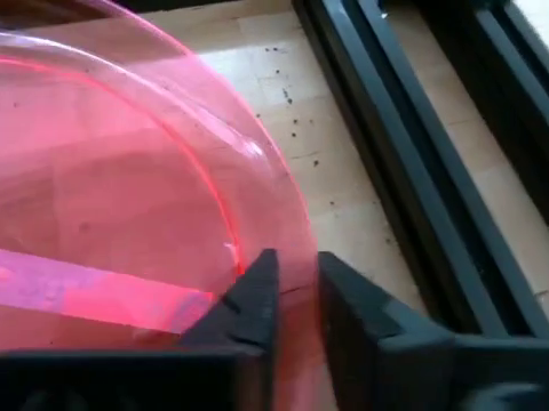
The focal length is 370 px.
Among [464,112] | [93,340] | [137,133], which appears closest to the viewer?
[93,340]

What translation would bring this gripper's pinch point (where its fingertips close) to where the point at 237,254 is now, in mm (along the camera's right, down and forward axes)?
(-18, -4, 1)

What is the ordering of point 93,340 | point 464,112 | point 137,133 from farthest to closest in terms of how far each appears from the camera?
1. point 464,112
2. point 137,133
3. point 93,340

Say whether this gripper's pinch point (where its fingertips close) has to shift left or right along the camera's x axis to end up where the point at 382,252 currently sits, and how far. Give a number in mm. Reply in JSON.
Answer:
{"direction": "right", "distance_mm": 26}

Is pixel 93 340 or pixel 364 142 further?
pixel 364 142

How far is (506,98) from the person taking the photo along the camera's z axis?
0.439 feet

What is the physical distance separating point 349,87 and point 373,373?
9.9 centimetres

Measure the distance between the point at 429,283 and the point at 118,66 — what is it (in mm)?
124

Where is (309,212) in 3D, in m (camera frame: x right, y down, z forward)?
(0.011, 0.002, 0.118)

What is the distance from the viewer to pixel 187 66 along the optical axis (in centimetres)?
13.3

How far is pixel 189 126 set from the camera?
122 mm

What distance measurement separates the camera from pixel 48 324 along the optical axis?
9.6 cm

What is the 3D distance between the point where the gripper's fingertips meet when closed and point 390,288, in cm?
2.8

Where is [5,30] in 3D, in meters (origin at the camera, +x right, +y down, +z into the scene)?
(-0.094, -0.061, 0.126)

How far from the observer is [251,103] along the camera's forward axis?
0.428 ft

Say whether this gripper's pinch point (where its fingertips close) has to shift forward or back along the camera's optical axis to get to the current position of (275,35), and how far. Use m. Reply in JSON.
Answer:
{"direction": "forward", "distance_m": 0.034}

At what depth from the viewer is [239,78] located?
0.13m

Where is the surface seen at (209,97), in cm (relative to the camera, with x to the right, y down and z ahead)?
(-2.2, -3.7, 12.9)

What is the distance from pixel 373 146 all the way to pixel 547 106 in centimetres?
5.8

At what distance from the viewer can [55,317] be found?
0.10 m

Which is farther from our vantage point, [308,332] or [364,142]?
[364,142]

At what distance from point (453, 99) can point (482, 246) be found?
64mm

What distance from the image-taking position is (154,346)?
0.10m

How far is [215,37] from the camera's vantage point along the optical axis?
14.0 centimetres

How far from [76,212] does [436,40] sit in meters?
0.15

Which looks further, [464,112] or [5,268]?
[464,112]
